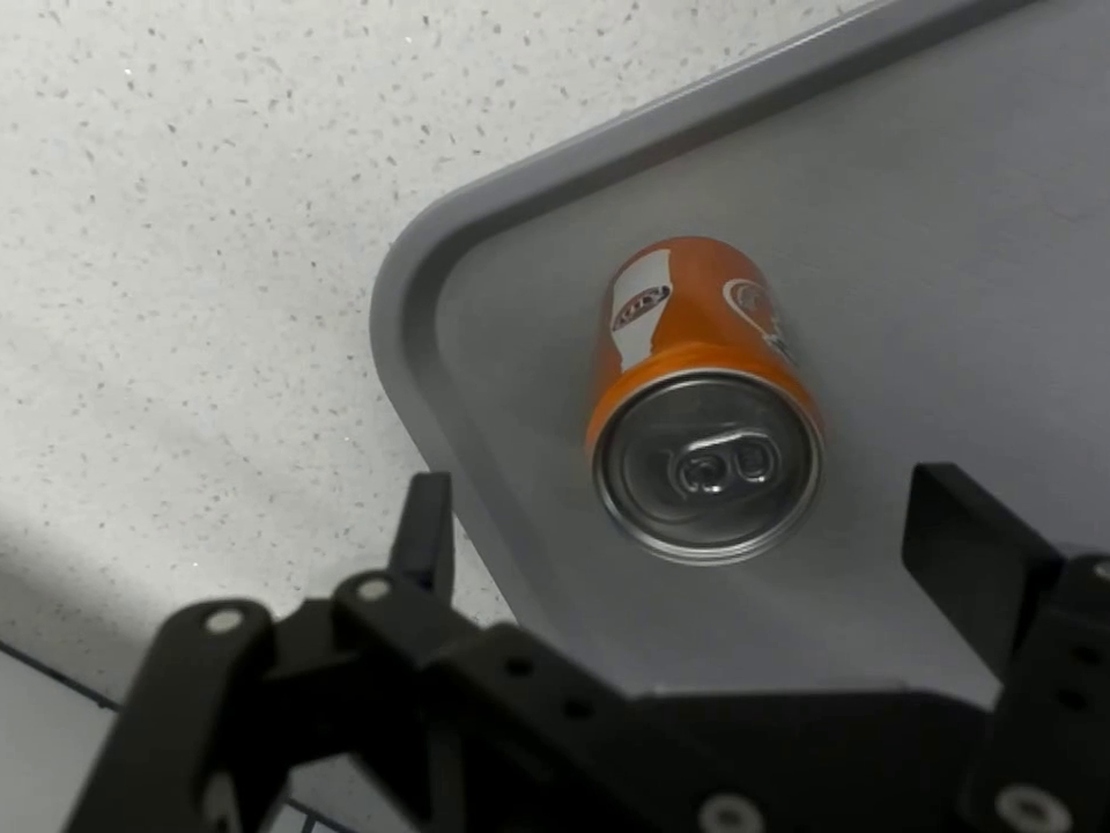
Q: Would a gripper entering from the right border of the photo reach the tray seen at 978,186 sooner than one entering from the left border?
A. yes
B. no
A: A. yes
Q: Would the part of the tray seen at 978,186 be in the half of this photo touching the neighbouring image if the neighbour went on the left?
A. yes
B. no
A: B. no
